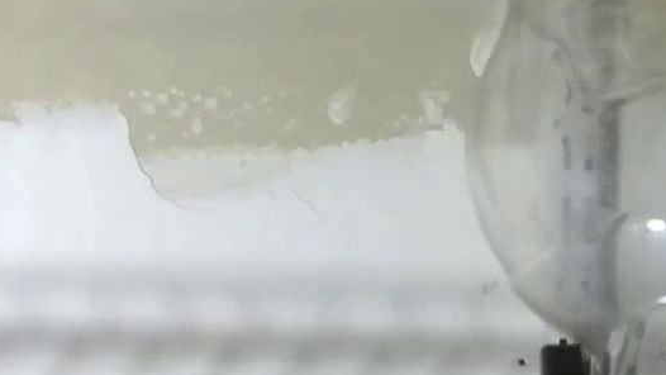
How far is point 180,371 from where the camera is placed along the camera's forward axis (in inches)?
17.16

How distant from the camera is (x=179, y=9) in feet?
1.559

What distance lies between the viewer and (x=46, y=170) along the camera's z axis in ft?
1.533

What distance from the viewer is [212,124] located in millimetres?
460

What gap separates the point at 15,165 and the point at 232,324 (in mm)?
125

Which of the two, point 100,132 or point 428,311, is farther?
point 100,132

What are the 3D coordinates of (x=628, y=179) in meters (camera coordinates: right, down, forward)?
(0.053, -0.002, 0.161)

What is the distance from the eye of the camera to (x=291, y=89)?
1.503ft

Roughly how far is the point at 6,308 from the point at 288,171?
13.9 cm

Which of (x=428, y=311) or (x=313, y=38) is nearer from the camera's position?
(x=428, y=311)

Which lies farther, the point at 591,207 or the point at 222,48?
the point at 222,48

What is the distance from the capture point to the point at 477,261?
0.426 meters

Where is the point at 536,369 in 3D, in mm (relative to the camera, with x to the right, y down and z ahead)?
(92, 83, 411)

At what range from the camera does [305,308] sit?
0.434m

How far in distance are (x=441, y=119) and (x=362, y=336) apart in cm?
10.8

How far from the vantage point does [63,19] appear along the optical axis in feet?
1.584

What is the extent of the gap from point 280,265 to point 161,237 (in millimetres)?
56

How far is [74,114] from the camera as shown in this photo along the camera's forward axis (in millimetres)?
472

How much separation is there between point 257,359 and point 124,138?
0.121 meters

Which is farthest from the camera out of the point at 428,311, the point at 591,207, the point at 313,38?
the point at 313,38

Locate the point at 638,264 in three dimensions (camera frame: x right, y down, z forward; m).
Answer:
(0.054, 0.013, 0.157)

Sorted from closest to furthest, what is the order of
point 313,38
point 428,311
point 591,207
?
point 591,207
point 428,311
point 313,38

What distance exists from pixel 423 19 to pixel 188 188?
0.136 metres
